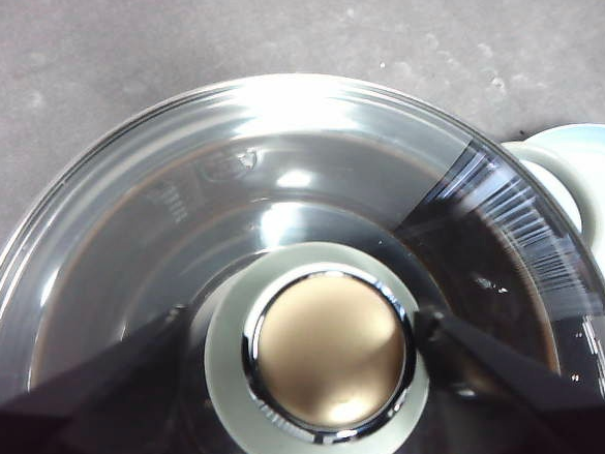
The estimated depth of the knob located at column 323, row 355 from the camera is 0.118 m.
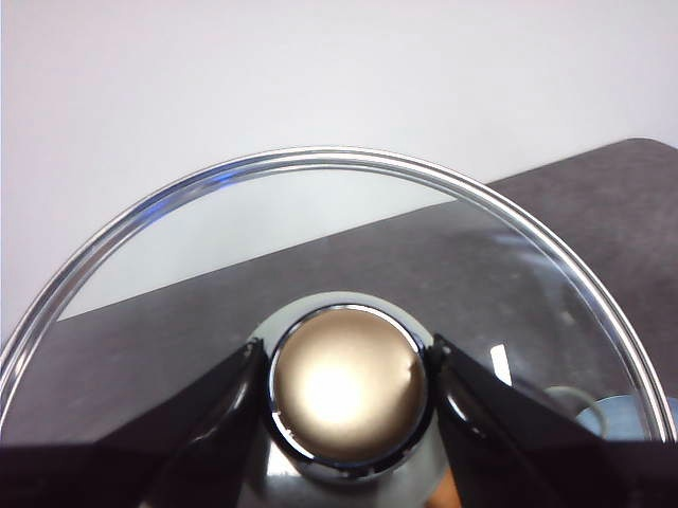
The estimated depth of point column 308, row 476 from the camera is 0.111 m.
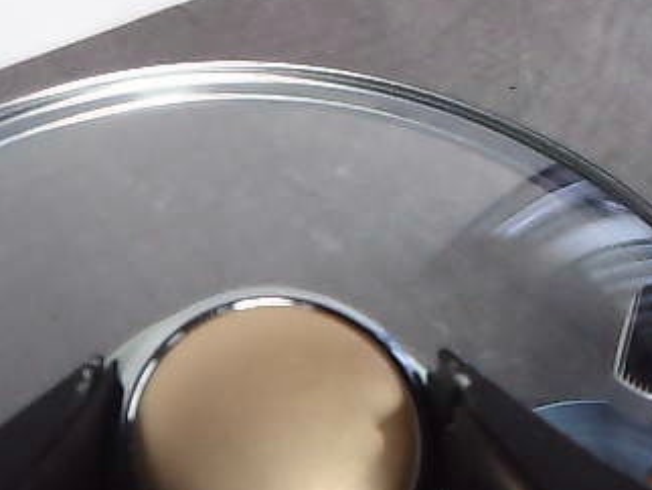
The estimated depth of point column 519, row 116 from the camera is 0.804 m.
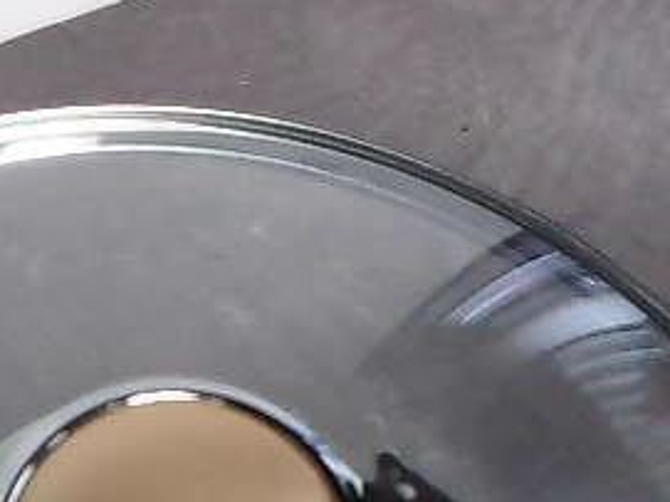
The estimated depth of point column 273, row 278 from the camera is 0.633 m.
